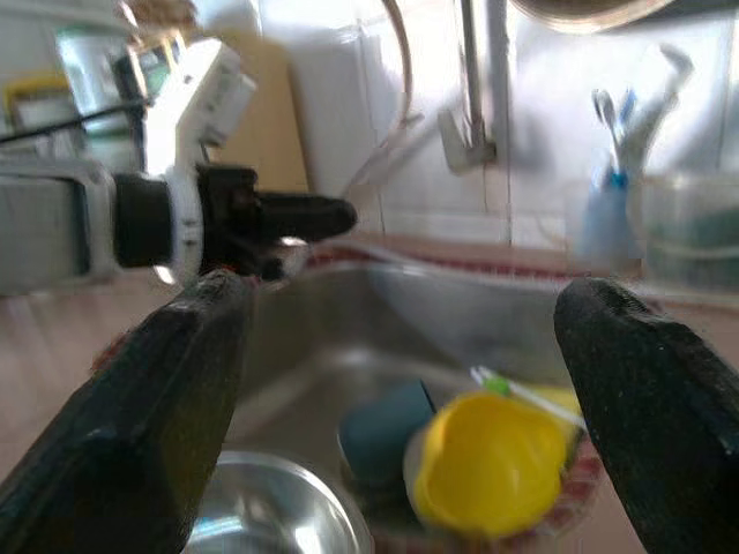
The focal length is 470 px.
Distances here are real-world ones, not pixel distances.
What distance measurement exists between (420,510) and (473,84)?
410mm

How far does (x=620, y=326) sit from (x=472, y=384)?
464mm

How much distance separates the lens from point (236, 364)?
0.292 feet

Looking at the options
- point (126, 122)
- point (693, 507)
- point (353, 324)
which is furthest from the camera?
point (126, 122)

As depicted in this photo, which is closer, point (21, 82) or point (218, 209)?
point (218, 209)

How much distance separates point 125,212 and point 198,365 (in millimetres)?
163

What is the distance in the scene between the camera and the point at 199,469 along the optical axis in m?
0.072

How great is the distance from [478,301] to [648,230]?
184 mm

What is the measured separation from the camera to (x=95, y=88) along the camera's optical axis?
734 mm

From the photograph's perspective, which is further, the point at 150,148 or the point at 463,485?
the point at 463,485

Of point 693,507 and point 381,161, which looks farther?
point 381,161

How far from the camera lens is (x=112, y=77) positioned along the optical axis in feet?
2.356

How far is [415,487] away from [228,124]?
0.264 m

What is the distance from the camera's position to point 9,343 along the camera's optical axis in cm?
47.6

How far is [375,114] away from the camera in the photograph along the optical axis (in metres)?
0.614

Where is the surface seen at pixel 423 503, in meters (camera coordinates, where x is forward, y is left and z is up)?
(0.314, -0.037, -0.158)

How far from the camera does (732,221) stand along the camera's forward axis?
31.8 centimetres

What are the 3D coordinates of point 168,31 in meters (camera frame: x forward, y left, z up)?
(0.545, 0.237, 0.284)

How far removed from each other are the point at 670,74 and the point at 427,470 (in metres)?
0.336

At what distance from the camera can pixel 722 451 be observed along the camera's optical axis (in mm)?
56

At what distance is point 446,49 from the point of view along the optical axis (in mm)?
523

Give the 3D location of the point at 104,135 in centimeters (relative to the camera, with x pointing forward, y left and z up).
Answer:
(76.1, 43.6, 22.4)

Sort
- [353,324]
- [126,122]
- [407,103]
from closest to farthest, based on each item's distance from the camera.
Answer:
[407,103] → [353,324] → [126,122]
